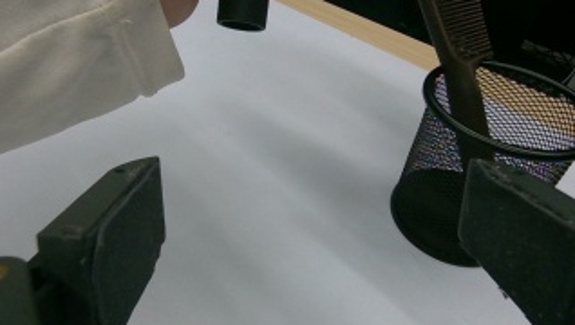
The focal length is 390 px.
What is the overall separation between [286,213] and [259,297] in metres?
0.063

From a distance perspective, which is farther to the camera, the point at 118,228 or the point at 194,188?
the point at 194,188

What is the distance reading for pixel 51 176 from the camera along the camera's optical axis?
0.284 metres

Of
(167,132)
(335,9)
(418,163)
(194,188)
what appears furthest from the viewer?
(335,9)

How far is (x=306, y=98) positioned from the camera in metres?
0.374

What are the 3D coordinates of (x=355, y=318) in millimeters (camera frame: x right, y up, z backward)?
(38, -87, -221)

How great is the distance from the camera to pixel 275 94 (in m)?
0.377

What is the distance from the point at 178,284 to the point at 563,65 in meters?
2.001

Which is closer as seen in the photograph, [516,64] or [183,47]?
[183,47]

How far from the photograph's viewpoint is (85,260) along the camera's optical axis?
0.204 ft

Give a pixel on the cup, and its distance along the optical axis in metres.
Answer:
(438, 201), 0.230 metres

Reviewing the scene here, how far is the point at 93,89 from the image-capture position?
0.177 metres

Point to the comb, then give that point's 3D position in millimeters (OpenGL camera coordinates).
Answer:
(447, 11), at (89, 85, -220)

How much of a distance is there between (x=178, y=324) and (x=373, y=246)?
0.128 meters

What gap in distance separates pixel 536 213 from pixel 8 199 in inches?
12.10

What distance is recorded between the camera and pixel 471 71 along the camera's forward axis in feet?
0.740

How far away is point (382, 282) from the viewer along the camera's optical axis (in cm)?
23.8

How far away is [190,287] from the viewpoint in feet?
0.747

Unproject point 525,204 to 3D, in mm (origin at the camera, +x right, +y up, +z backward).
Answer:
(45, -8, -75)
